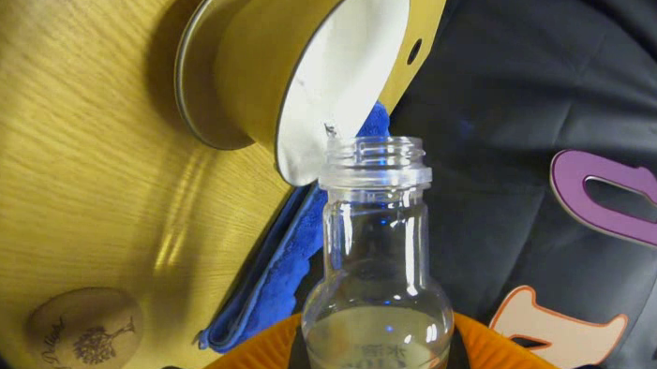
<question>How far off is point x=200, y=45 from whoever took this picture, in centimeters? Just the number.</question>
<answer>8</answer>
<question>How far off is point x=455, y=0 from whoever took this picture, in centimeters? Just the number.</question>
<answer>55</answer>
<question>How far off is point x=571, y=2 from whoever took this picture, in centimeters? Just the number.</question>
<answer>42</answer>
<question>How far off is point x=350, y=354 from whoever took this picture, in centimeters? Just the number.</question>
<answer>10</answer>
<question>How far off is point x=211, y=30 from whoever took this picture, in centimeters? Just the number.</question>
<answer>8</answer>
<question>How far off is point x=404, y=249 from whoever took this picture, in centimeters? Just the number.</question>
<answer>11</answer>
